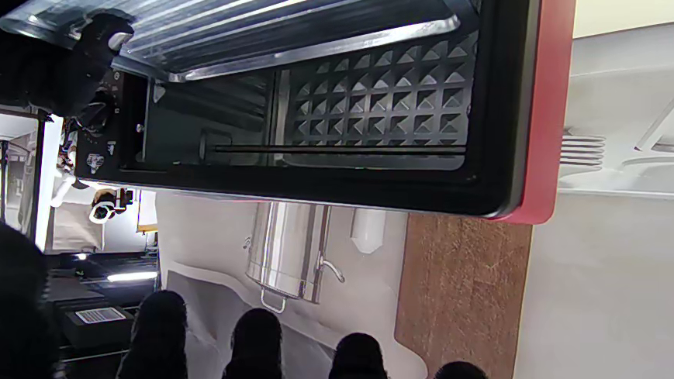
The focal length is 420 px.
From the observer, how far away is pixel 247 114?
39.2cm

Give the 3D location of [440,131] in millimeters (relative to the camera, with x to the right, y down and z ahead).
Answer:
(81, -46, 362)

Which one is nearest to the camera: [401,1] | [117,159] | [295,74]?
[401,1]

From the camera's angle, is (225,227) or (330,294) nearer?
(330,294)

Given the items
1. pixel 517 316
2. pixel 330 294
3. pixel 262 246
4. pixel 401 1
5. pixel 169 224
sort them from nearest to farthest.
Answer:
1. pixel 401 1
2. pixel 517 316
3. pixel 330 294
4. pixel 262 246
5. pixel 169 224

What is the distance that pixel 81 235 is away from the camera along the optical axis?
147.61 inches

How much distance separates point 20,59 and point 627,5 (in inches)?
18.59

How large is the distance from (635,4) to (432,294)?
349mm

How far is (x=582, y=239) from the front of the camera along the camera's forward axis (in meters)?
0.475

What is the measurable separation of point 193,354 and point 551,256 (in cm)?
81.2

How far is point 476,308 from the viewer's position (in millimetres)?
524

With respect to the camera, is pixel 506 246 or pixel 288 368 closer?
pixel 506 246

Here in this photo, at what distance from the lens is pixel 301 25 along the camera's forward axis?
0.236 meters

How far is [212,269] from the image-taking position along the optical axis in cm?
93.4

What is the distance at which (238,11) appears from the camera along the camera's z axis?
0.219 meters

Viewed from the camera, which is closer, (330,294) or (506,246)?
(506,246)

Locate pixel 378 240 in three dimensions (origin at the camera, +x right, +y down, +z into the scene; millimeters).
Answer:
(55, 73, 619)

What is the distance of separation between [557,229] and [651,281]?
0.087 m

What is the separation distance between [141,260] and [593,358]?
450.4 centimetres

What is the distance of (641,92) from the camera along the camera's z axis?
17.82 inches

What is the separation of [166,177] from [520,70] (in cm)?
21.3

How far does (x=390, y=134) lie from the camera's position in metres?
0.379

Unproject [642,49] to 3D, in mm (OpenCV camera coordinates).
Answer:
(280, -129, 453)
